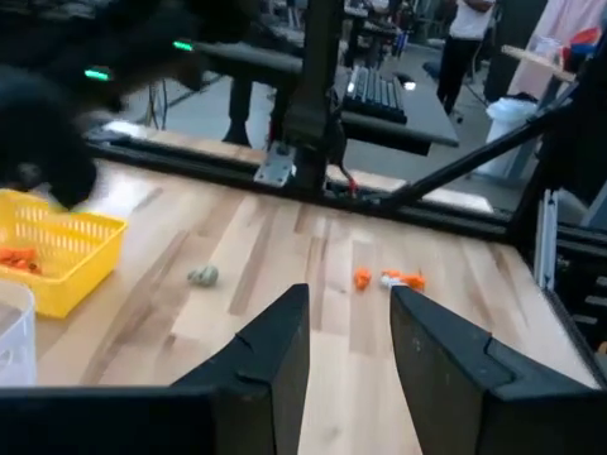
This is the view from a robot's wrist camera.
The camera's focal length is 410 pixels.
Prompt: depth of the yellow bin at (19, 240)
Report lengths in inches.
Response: 18.2 inches

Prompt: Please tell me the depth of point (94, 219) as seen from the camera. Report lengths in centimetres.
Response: 44.2 centimetres

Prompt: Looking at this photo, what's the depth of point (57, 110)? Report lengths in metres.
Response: 0.174 metres

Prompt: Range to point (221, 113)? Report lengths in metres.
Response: 3.372 metres

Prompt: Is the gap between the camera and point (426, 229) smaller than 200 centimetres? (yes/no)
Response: yes

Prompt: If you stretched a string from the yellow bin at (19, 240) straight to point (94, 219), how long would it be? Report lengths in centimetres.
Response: 9.9 centimetres

